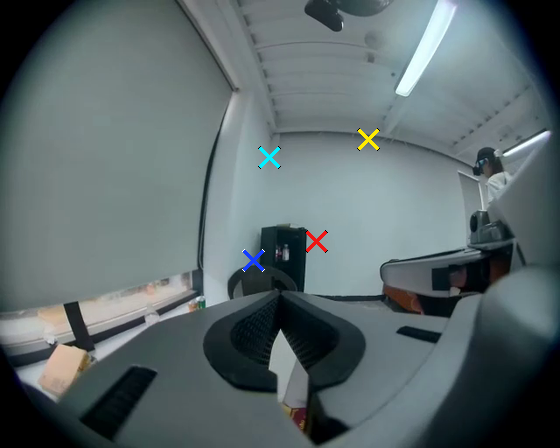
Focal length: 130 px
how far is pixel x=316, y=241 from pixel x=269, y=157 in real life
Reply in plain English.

The direct distance between pixel x=269, y=157 and pixel x=316, y=241 works out to 5.1 feet.

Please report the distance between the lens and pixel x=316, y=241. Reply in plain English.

Looking through the camera, pixel x=316, y=241 is about 6.4 feet away.

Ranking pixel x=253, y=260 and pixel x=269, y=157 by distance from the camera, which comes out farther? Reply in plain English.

Of pixel x=253, y=260 and pixel x=269, y=157, the one sitting further away is pixel x=269, y=157.

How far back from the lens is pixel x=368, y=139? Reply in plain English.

The distance from the camera to pixel x=368, y=139 is 6.2 feet.

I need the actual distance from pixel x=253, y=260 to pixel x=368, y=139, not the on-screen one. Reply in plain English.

The vector from pixel x=253, y=260 to pixel x=368, y=139 has a length of 9.2 feet.

